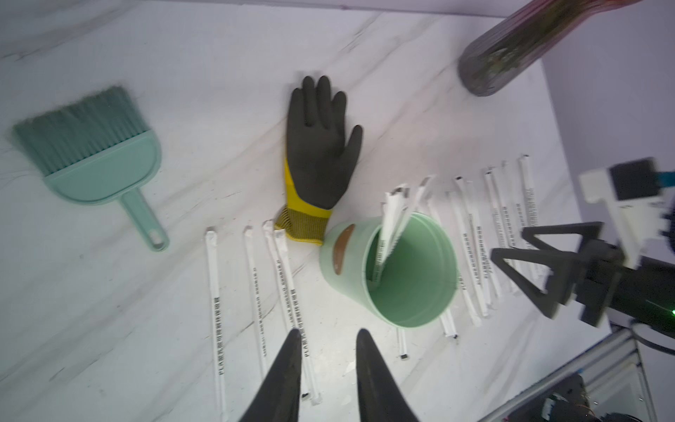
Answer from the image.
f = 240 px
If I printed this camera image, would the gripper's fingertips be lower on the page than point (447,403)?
no
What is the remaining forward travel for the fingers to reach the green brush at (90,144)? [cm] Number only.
22.1
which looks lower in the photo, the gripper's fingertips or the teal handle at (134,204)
the gripper's fingertips
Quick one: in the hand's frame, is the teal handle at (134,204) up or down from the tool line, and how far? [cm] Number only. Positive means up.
-4.0
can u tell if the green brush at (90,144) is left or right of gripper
left
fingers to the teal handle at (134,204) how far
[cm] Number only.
31.6
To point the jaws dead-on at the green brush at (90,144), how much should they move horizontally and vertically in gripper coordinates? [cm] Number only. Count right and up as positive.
(-28.8, 2.4)
